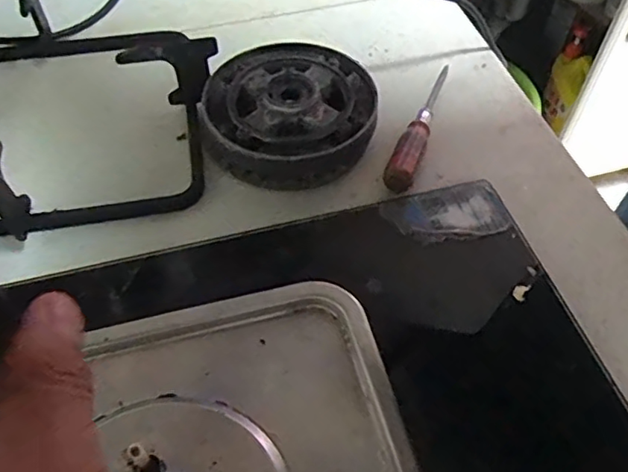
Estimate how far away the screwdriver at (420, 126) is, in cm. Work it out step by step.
Opposite edges: (444, 65), (395, 193)
True size parallel to the image plane ≈ 10.4 cm
Size in pixels = √((444 - 395)² + (193 - 65)²) = 137 px
Focal length ≈ 580 px
Distance from the camera = focal length × true size / size in pixels = 580 × 10.4 / 137 = 44.0 cm
